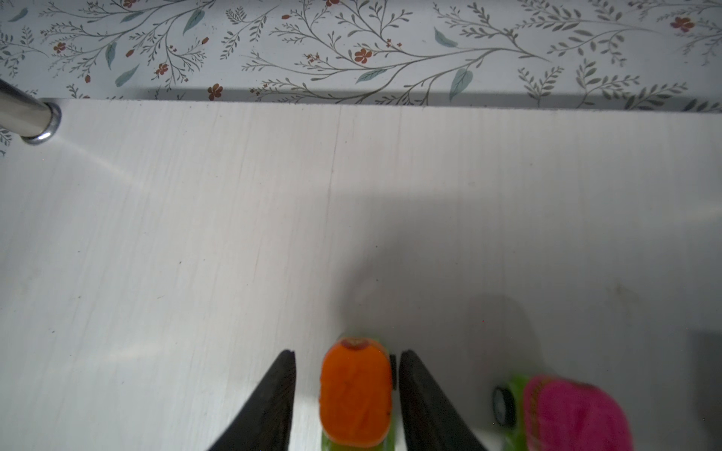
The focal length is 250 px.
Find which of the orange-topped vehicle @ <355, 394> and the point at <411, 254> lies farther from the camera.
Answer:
The point at <411, 254>, I'd say.
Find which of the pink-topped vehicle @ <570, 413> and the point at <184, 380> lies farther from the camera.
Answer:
The point at <184, 380>, I'd say.
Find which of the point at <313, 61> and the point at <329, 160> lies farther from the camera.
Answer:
The point at <313, 61>, I'd say.
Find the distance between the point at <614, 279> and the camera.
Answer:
Its depth is about 11.3 cm.
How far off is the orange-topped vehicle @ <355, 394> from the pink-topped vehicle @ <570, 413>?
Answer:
It comes to 6.6 cm.
